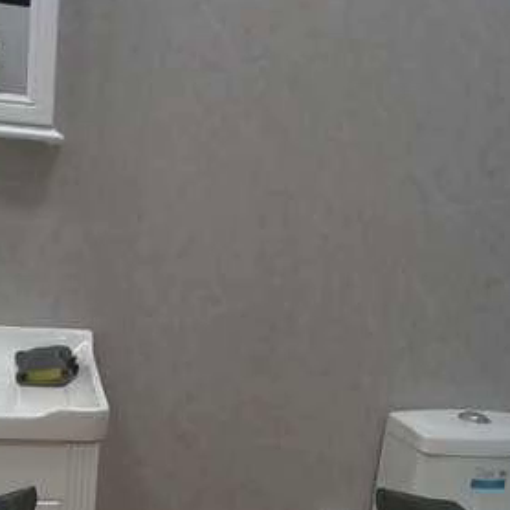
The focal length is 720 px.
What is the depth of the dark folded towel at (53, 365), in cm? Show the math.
Physical span: about 10.4 cm
Edges: (15, 365), (77, 365)
Span in the image = 77 - 15 = 62 px
Distance = focal length * physical span / span in the image = 720 * 10.4 / 62 = 120.8 cm
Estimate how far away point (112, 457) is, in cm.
139.9
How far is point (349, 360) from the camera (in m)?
1.43
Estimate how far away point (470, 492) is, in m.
1.34
